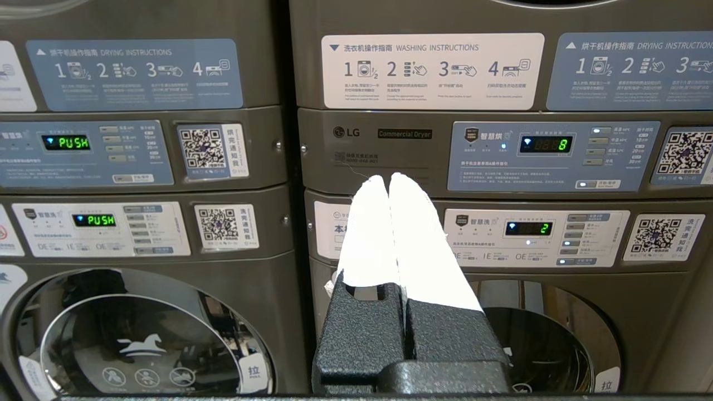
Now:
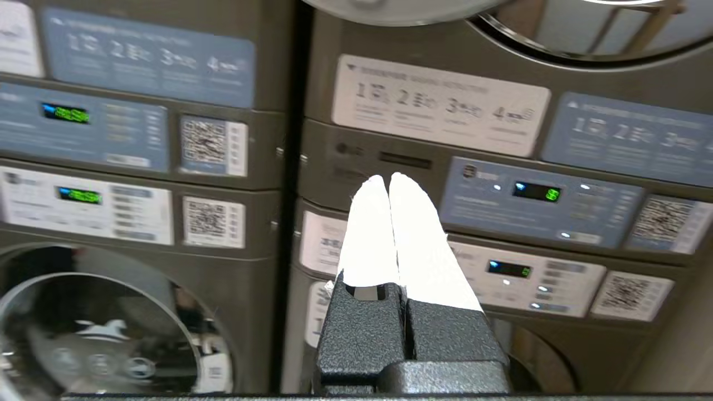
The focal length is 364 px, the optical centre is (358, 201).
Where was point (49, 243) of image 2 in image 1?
[76, 270]
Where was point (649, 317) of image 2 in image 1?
[685, 256]
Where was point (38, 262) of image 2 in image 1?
[70, 289]
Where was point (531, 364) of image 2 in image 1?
[567, 321]
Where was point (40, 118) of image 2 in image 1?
[44, 151]
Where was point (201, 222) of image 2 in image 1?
[215, 228]
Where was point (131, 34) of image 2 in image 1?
[114, 53]
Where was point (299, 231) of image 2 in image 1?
[311, 222]
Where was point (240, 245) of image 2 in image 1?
[256, 245]
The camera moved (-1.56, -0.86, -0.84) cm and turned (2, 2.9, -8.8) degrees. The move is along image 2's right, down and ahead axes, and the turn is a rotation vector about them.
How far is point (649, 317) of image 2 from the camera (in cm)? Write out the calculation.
Match in image 1: (685, 256)
Lens distortion: small
With the camera's turn undone = (685, 256) rotated by (-2, -2.9, 8.8) degrees = (643, 313)
Disparity in x = 643 - 649 = -6 px, too small to triangulate
Depth by eye ≈ 62.1 cm
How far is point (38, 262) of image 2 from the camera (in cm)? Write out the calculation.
Match in image 1: (70, 289)
Lens distortion: small
With the camera's turn undone = (70, 289) rotated by (-2, -2.9, 8.8) degrees = (25, 258)
Disparity in x = 25 - 38 = -13 px
Pixels from centre = 25 - 358 = -333 px
Depth = (focal length · move right - pixels from centre · move ahead) / disparity = (364 · (-1.56) - (-333) · (-0.84)) / (-13) = (-567.84 - 279.72) / (-13) = -847.56 / (-13) = 65.2 cm
